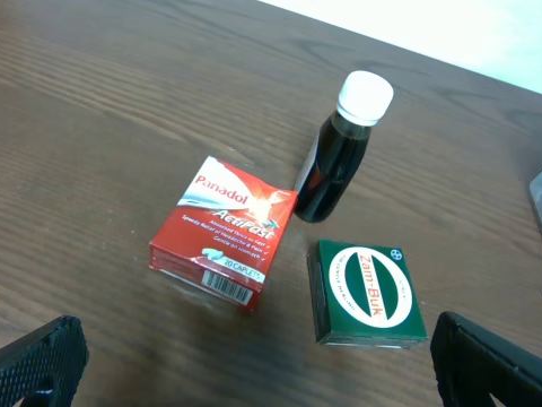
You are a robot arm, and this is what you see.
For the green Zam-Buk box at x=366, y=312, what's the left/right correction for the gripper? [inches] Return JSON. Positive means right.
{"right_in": 2.8}
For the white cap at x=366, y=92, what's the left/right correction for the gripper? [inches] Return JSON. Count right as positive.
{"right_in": 2.8}
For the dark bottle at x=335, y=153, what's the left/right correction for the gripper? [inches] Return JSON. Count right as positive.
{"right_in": 2.2}
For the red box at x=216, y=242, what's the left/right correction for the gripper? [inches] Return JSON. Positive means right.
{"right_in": -0.8}
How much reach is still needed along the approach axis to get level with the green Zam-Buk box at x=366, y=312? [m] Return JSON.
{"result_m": 0.098}
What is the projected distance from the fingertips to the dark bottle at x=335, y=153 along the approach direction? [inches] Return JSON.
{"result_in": 6.3}
